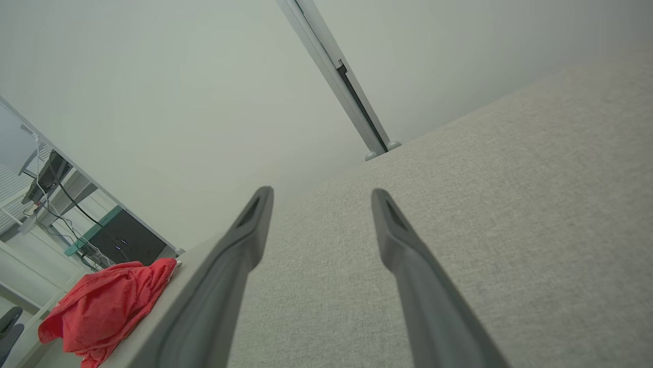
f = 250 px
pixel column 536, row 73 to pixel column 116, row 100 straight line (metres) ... 1.13
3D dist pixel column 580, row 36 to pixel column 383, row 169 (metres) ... 0.55
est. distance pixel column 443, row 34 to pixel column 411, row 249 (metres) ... 0.62
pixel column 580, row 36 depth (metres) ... 0.49
